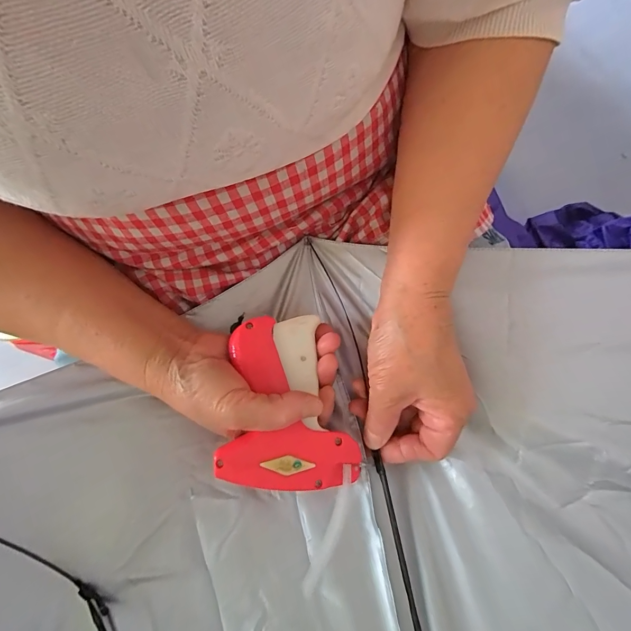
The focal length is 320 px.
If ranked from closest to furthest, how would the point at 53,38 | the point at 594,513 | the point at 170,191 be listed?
the point at 53,38
the point at 170,191
the point at 594,513

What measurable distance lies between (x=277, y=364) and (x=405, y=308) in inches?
3.95

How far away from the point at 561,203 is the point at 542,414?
0.988 meters

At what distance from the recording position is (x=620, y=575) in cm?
19.7

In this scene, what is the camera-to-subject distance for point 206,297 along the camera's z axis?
278 mm

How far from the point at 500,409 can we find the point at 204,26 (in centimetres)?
26.9

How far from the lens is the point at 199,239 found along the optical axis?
238mm

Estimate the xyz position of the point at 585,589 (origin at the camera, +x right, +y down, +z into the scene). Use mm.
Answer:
(162, 165, 195)

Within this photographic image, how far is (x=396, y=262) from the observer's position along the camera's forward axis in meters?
0.214

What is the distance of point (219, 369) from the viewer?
21.9 centimetres

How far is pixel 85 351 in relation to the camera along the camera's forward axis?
0.714ft

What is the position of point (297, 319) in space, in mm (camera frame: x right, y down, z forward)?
(-14, 3, 248)

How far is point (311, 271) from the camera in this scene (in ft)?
0.956

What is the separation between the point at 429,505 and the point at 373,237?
0.214m

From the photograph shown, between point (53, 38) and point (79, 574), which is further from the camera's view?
point (79, 574)

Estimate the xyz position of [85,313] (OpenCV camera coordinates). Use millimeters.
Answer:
(-154, -1, 215)

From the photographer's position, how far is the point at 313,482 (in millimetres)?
222

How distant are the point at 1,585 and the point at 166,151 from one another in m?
0.285

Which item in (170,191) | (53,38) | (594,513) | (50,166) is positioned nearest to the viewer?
(53,38)

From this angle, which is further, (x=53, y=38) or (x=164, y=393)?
(x=164, y=393)

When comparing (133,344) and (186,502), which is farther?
(186,502)

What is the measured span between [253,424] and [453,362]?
0.132 m

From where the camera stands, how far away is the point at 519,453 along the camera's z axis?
229mm
